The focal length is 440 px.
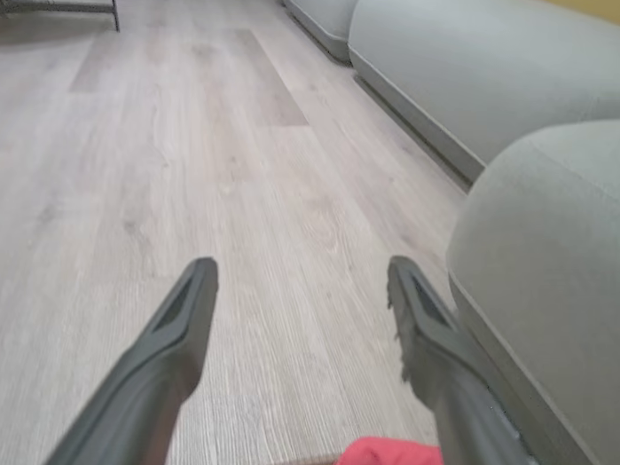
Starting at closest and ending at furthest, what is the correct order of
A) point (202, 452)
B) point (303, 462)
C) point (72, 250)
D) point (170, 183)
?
point (303, 462) → point (202, 452) → point (72, 250) → point (170, 183)

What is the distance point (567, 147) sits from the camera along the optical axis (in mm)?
512

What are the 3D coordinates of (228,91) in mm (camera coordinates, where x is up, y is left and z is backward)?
(492, 286, -1498)

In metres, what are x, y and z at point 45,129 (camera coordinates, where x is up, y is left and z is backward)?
(0.285, 0.728, -1.176)

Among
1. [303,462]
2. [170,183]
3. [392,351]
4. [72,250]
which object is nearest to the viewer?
[303,462]

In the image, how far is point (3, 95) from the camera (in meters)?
1.339

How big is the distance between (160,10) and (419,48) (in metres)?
1.870

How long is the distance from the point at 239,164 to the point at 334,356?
61.0 centimetres

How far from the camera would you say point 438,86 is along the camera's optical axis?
1113 mm

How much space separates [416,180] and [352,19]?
85.5cm

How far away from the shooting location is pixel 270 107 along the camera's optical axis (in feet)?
4.618

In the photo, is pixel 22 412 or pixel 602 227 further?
pixel 22 412

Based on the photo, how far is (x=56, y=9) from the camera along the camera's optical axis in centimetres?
197.3

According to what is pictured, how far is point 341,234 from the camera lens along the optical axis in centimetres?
90.3

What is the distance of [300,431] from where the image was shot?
1.855ft

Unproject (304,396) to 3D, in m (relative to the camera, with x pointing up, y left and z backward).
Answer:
(-0.226, 0.008, -0.607)

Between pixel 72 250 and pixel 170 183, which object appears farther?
pixel 170 183

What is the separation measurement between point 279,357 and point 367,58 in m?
1.204

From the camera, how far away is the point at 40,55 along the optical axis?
166.9cm

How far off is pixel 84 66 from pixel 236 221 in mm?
1159

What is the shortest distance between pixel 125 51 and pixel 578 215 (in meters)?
1.866

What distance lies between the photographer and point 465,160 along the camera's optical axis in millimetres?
1015

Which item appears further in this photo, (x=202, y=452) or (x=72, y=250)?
(x=72, y=250)
